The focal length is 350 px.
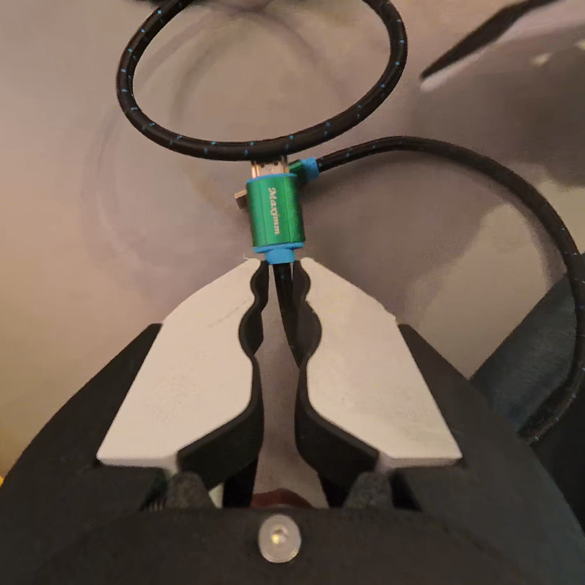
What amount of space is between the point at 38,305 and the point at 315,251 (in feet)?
0.46

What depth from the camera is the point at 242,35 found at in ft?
0.62

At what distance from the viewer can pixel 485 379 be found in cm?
20.5

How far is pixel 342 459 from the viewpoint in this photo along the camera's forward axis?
6.8cm

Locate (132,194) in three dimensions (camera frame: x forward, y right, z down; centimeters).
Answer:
(17.9, -8.3, -5.1)

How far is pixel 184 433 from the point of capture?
0.217 ft

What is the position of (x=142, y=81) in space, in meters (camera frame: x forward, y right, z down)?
(0.185, -0.081, -0.112)

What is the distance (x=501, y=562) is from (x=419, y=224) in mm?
158

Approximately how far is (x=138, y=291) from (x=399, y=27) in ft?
0.54

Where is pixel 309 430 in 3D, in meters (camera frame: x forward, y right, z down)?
(0.070, 0.003, 0.027)

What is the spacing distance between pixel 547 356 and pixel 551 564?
186 mm

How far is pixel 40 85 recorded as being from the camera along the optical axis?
0.18m

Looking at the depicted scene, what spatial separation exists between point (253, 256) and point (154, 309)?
0.184ft

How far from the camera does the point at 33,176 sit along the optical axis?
17.8cm

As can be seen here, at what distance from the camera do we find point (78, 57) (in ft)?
0.61

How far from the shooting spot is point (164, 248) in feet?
0.58

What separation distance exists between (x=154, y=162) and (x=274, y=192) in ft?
0.29

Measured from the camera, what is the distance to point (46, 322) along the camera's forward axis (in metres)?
0.17
